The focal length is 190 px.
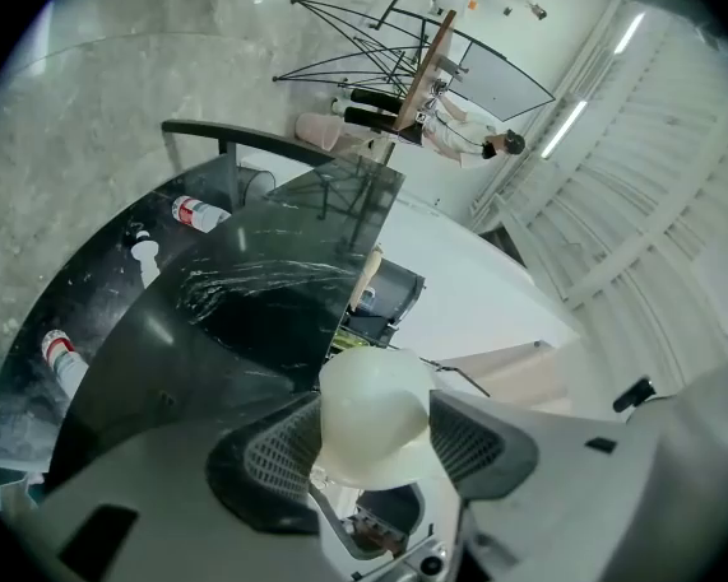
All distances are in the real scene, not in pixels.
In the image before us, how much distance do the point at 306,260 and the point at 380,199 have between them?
19.1 centimetres

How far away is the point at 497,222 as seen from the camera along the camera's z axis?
9.570 feet

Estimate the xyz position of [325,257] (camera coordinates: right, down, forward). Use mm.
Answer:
(-36, -31, 176)

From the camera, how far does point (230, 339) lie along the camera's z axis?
0.357 feet

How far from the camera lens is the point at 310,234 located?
0.19 m

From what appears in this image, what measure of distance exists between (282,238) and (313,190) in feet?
0.38

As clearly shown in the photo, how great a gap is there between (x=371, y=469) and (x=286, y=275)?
5.68 inches

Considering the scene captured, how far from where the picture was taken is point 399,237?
3.198 ft

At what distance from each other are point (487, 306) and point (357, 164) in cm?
117.7

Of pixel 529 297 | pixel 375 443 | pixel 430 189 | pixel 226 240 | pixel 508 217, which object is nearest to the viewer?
pixel 375 443

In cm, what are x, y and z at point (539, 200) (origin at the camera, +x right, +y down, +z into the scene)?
(271.8, -144.8, 216.2)

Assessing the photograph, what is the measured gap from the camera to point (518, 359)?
4.45 meters

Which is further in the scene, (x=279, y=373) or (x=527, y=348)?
(x=527, y=348)

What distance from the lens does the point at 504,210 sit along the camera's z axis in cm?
283.8

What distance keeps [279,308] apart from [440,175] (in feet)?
16.07

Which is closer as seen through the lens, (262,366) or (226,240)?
(262,366)

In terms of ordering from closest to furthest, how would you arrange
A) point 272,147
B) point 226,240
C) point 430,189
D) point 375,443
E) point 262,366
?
1. point 375,443
2. point 262,366
3. point 226,240
4. point 272,147
5. point 430,189

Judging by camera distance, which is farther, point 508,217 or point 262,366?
point 508,217

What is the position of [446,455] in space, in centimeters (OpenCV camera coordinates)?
(3.8, 7.8, 6.9)

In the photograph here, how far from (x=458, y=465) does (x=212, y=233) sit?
0.24 metres

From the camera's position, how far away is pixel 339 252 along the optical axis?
18.7 cm

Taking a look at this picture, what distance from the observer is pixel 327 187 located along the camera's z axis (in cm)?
26.4

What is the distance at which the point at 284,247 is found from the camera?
0.17 meters
